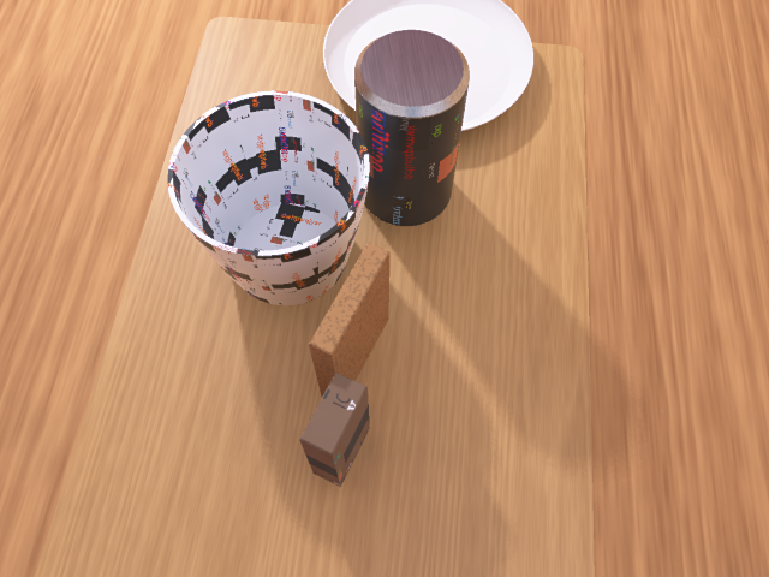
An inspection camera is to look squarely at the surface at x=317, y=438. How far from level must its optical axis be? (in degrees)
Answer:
89
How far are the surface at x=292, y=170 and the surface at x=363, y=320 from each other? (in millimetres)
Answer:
138
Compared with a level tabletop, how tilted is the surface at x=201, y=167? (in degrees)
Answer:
82
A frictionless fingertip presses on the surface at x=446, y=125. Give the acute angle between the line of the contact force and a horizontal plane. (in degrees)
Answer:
0
